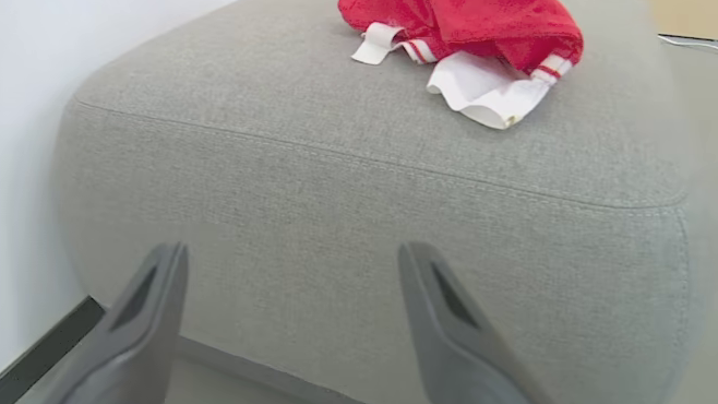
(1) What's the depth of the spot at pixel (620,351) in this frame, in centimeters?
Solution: Roughly 35.8 centimeters.
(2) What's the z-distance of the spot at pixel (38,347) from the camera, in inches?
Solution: Depth: 23.0 inches.
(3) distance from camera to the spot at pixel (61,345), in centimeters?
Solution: 62.3 centimeters.
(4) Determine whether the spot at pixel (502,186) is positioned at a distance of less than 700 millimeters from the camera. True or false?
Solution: true
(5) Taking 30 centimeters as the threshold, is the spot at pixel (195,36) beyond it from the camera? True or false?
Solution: true
